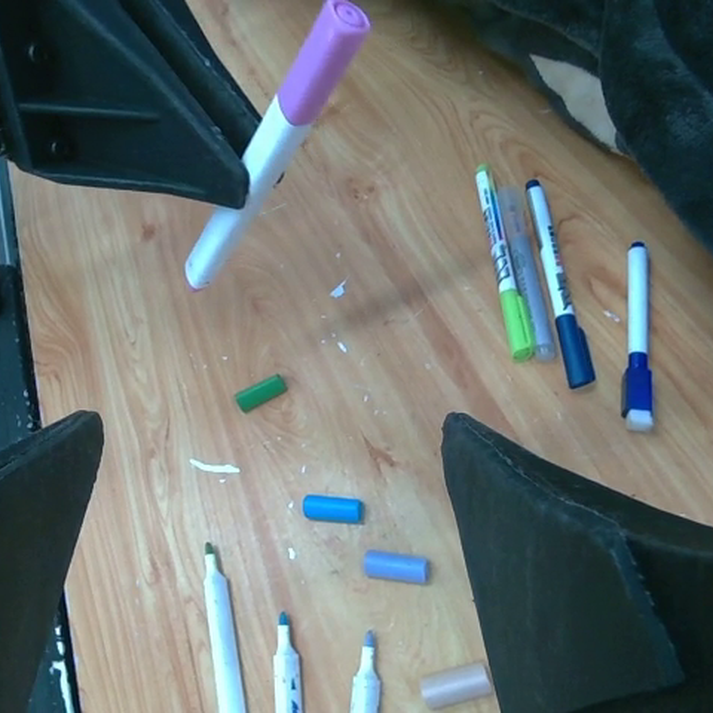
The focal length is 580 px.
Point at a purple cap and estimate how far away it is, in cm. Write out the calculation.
Location: (339, 30)
Endpoints: (298, 51), (341, 75)
Apparent span = sqrt((341 - 298)^2 + (75 - 51)^2) = 49 px
Real span ≈ 1.2 cm
Depth = focal length * real span / apparent span = 580 * 1.2 / 49 = 14.2 cm
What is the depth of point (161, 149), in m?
0.18
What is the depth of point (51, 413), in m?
0.41
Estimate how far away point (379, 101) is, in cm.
44.8
